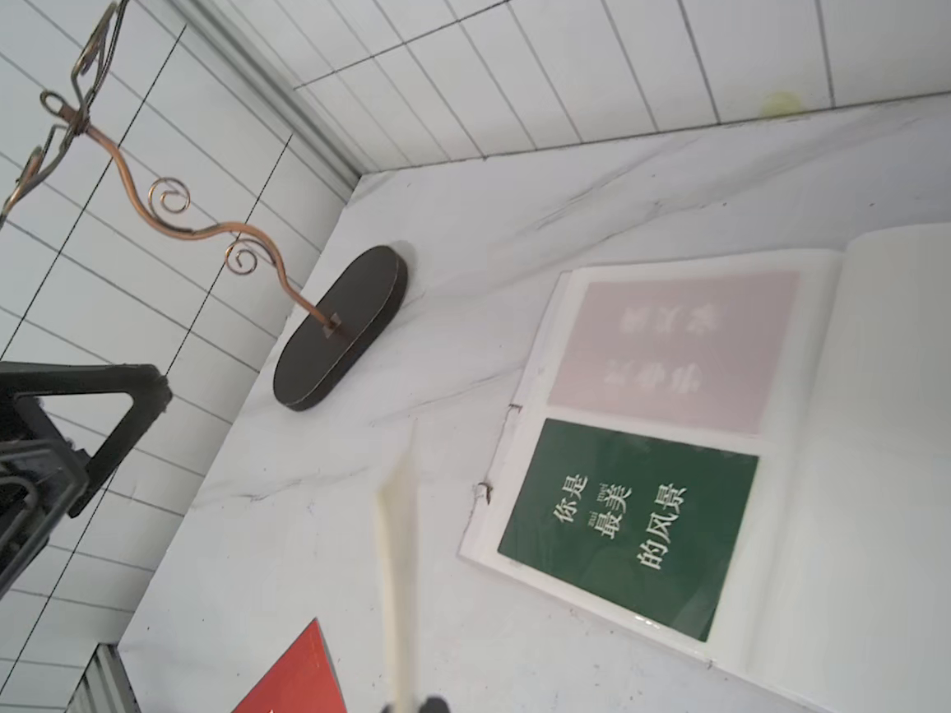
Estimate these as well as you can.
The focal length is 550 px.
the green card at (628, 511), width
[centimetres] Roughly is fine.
14
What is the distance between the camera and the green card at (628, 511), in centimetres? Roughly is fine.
35
